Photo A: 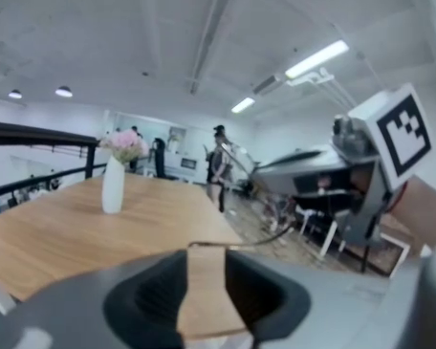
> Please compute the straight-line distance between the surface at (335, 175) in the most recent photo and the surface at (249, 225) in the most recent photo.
275 cm.
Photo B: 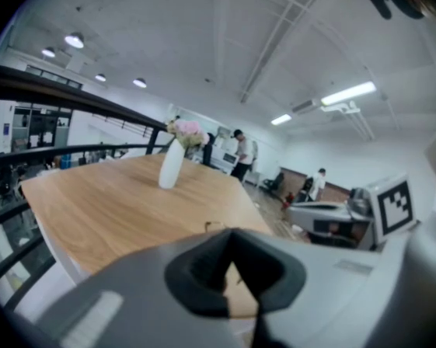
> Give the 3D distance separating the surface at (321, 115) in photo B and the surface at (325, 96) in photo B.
144 cm.
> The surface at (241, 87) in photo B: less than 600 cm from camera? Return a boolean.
True
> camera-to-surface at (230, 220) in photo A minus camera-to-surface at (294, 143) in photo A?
-130 cm.
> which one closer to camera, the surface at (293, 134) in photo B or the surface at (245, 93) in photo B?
The surface at (245, 93) in photo B.
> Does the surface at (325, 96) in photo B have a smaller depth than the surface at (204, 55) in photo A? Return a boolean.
True
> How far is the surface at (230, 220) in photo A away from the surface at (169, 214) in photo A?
227 cm.
